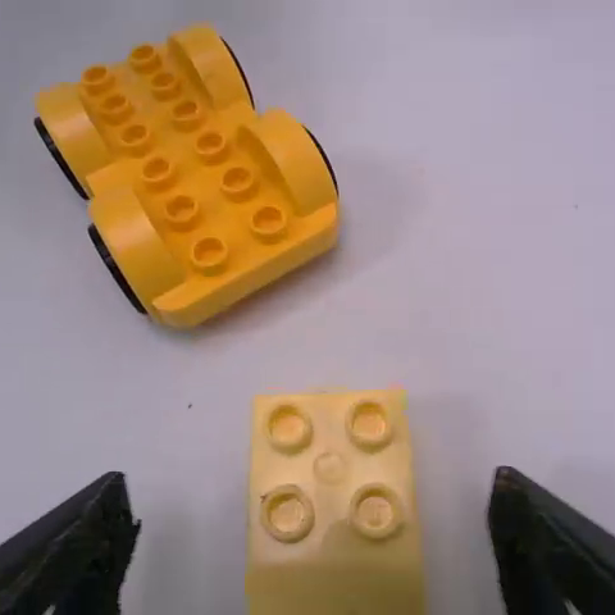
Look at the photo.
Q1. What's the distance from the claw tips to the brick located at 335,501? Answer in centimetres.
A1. 0.6 cm.

